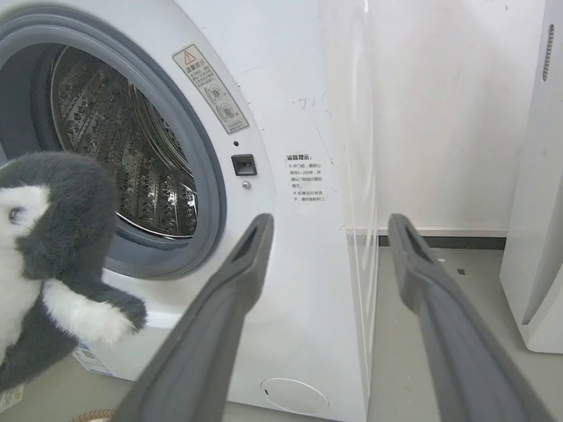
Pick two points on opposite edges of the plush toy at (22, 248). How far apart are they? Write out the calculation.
Physical span ≈ 17.0 cm
Edges: (3, 165), (50, 365)
Apparent span = √((50 - 3)² + (365 - 165)²) = 205 px
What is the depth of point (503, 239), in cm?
80.9
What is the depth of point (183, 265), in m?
0.384
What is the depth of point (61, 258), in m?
0.225
